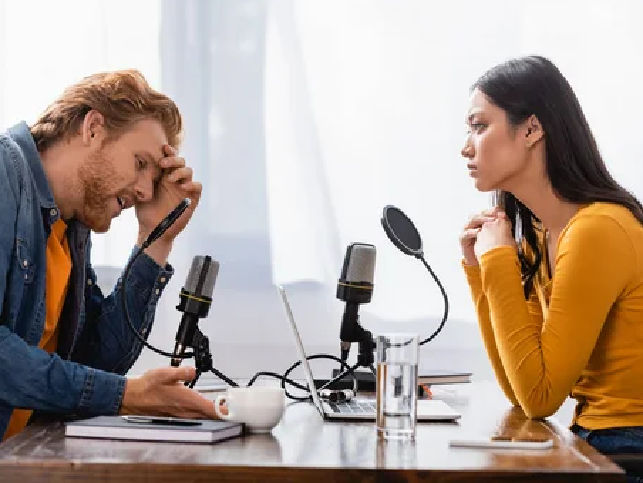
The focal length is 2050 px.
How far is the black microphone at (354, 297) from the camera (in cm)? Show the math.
Edges: (361, 242), (359, 364)
Physical size across the line of sight ≈ 20.5 cm
Size in pixels = √((361 - 359)² + (364 - 242)²) = 122 px
Distance = focal length · physical size / size in pixels = 2050 · 20.5 / 122 = 344.5 cm
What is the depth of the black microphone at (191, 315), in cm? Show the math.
Edges: (207, 255), (197, 371)
Physical size across the line of sight ≈ 19.3 cm
Size in pixels = √((207 - 197)² + (371 - 255)²) = 116 px
Distance = focal length · physical size / size in pixels = 2050 · 19.3 / 116 = 341.1 cm
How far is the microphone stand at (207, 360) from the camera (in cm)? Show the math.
Edges: (196, 327), (196, 384)
Physical size across the line of sight ≈ 9.7 cm
Size in pixels = 384 - 327 = 57 px
Distance = focal length · physical size / size in pixels = 2050 · 9.7 / 57 = 348.9 cm
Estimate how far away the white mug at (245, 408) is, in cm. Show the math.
Edges: (214, 408), (284, 408)
Physical size across the line of sight ≈ 10.6 cm
Size in pixels = 284 - 214 = 70 px
Distance = focal length · physical size / size in pixels = 2050 · 10.6 / 70 = 310.4 cm
